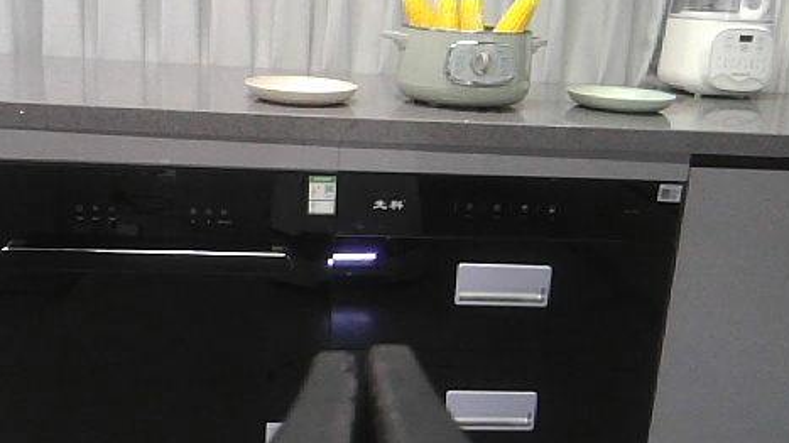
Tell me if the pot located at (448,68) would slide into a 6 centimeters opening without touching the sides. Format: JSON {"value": false}
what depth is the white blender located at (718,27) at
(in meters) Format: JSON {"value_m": 1.763}
